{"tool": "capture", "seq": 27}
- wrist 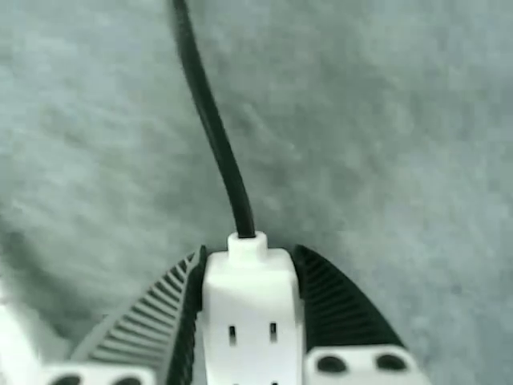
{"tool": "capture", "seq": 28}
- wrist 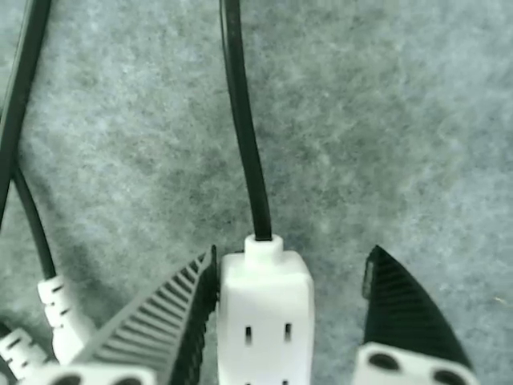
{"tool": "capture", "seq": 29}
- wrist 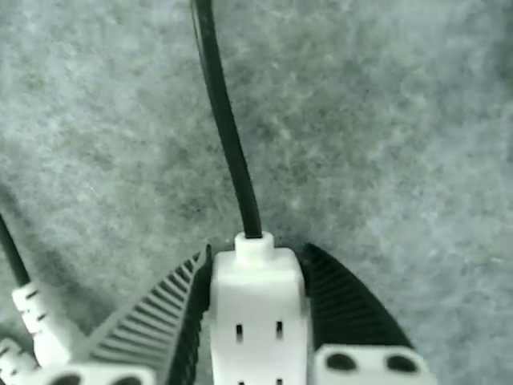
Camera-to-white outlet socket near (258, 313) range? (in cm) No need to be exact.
10

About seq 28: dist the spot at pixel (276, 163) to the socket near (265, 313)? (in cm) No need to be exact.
4

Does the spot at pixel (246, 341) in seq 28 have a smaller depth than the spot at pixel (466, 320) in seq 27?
yes

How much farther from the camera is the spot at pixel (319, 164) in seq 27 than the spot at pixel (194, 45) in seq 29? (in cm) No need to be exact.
2

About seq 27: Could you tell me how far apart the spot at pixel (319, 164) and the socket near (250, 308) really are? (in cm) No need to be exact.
5

